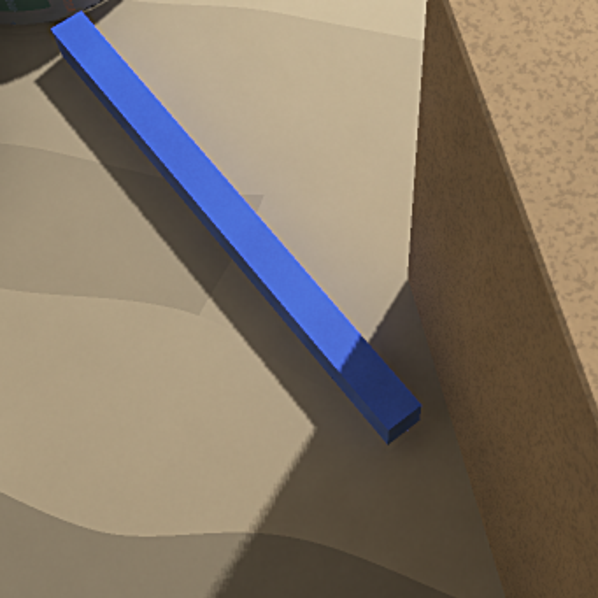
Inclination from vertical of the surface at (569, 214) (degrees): 90 degrees
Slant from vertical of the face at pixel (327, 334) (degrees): 90 degrees
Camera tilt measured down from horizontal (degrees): 65 degrees
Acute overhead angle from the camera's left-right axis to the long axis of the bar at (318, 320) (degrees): 53 degrees
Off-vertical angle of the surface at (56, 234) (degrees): 90 degrees
